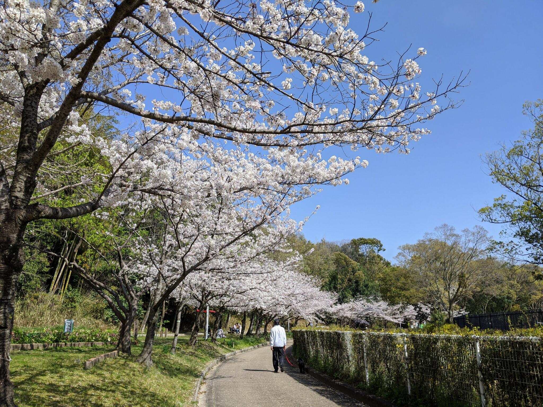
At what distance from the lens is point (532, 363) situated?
13.3 feet

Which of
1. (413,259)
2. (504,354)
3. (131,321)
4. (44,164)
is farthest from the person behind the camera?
(413,259)

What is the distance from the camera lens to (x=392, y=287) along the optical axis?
4203 cm

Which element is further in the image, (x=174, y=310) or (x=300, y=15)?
(x=174, y=310)

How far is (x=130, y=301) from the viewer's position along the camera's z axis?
9.57 metres

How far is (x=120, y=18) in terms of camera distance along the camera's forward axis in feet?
11.2

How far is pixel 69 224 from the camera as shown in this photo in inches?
543

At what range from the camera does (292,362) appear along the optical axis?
15562 millimetres

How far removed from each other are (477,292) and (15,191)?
37.6m

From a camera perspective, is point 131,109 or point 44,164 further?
point 44,164

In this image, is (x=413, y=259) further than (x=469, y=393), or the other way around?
(x=413, y=259)

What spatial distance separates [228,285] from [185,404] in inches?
338

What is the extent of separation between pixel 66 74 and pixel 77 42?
0.72 meters

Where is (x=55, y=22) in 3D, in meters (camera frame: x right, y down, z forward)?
(-2.26, -1.89, 3.74)

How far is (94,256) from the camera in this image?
18531 millimetres

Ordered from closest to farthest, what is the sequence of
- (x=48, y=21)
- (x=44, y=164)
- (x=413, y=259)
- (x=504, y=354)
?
(x=48, y=21), (x=504, y=354), (x=44, y=164), (x=413, y=259)

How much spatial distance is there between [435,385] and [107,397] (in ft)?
16.7

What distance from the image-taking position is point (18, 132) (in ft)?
29.8

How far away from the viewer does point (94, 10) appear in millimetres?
4059

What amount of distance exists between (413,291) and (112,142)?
34.9m

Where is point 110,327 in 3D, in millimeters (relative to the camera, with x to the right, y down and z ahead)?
(-8943, 6923, 19922)

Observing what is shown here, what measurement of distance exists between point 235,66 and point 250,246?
9.30 meters

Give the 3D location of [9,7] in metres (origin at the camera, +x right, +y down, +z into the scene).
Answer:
(-2.60, -1.95, 3.56)
